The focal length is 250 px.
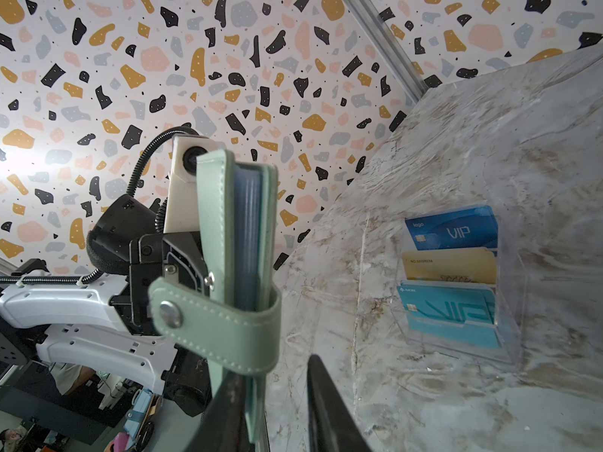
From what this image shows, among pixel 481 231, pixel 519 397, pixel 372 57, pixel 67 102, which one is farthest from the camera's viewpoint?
pixel 372 57

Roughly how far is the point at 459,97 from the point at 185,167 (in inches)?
23.08

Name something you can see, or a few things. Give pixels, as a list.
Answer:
- clear stand [510, 321]

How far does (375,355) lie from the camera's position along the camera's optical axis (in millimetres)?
340

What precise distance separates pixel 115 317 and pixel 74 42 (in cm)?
60.9

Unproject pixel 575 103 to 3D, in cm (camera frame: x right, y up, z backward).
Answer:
(34.4, 14.6, -35.8)

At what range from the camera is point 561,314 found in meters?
0.24

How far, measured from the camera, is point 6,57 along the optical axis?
1.588 ft

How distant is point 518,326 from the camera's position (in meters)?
0.25

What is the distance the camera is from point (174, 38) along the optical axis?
557mm

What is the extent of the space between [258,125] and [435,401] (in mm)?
612

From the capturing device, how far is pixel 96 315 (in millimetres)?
287

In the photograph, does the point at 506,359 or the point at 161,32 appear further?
the point at 161,32

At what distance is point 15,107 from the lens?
1.662ft

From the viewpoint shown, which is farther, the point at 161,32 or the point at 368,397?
the point at 161,32

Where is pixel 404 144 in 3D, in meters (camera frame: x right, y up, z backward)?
(0.229, 0.174, -0.602)

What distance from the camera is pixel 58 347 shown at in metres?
0.34

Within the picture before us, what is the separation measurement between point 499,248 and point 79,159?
80.3cm
